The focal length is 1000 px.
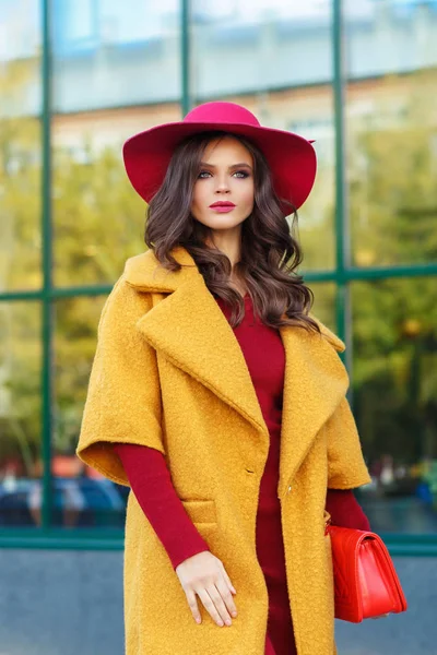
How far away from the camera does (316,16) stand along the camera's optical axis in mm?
5367

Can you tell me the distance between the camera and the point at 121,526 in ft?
18.4

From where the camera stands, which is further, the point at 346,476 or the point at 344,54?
the point at 344,54

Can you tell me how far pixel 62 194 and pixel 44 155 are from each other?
252mm

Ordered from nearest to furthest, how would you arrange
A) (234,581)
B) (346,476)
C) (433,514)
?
(234,581)
(346,476)
(433,514)

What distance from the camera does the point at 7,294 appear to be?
19.3ft

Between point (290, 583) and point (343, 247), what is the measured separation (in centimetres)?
301

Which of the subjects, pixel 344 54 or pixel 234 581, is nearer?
pixel 234 581

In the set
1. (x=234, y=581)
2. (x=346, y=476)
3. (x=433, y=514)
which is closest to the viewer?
(x=234, y=581)

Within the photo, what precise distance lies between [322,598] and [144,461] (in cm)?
60

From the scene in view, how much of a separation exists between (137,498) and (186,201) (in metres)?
0.77

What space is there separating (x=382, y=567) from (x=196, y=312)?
33.7 inches

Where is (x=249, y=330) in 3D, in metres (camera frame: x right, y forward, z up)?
(0.08, 2.59, -0.01)

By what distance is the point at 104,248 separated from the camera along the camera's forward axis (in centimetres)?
579

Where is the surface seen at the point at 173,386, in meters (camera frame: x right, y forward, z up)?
(-0.11, 2.38, -0.14)

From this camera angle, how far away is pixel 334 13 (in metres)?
5.30

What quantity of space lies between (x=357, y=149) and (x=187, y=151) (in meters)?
2.88

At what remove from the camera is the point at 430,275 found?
5117 mm

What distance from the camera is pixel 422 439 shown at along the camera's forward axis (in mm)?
5277

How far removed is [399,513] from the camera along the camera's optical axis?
5.19 meters

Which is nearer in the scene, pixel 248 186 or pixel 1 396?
pixel 248 186

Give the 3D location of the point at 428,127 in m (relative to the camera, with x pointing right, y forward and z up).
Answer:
(1.11, 5.27, 1.06)

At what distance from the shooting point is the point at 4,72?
6.02m
